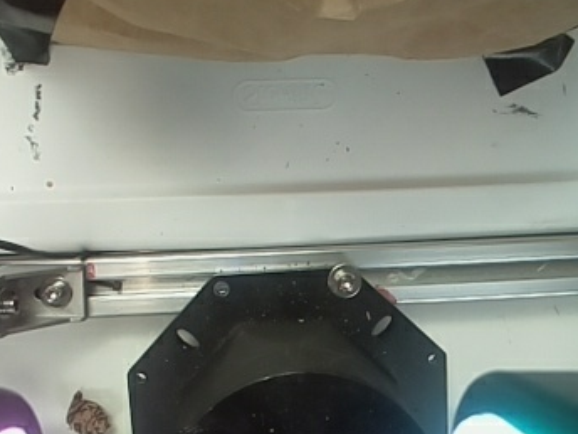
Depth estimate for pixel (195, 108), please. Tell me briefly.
About 24.8 cm.
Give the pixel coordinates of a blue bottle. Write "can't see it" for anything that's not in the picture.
can't see it
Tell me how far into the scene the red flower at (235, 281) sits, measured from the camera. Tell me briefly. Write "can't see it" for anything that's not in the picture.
can't see it
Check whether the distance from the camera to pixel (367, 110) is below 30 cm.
Yes
